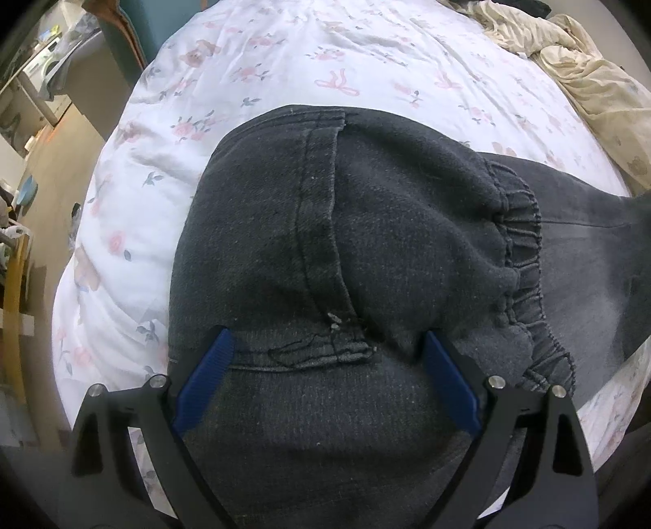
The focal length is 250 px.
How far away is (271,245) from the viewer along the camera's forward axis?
0.098 meters

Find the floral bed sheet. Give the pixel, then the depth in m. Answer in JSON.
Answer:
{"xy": [285, 73], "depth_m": 0.221}

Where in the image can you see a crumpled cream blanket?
(590,73)

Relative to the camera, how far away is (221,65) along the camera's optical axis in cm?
22.5

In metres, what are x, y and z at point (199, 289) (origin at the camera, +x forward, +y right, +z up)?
(0.107, -0.060, -0.013)

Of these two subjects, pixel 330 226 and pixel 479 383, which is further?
pixel 330 226

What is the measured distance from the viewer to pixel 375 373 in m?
0.092

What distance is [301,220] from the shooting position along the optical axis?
0.096 meters

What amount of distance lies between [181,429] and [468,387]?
0.088 metres

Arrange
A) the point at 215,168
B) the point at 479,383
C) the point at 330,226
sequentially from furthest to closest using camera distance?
the point at 215,168 > the point at 330,226 > the point at 479,383

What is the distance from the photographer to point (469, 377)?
0.219 feet

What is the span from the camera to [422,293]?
9.6 centimetres

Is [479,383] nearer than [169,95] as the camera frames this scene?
Yes

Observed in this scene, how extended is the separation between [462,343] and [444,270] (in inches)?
1.62

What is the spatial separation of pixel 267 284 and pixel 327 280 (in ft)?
0.081

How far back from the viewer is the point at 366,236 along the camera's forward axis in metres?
0.096

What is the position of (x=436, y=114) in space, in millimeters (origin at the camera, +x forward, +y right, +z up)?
(218, 118, 159)

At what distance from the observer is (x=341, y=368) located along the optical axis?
9.3 cm

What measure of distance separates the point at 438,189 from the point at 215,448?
0.170 metres
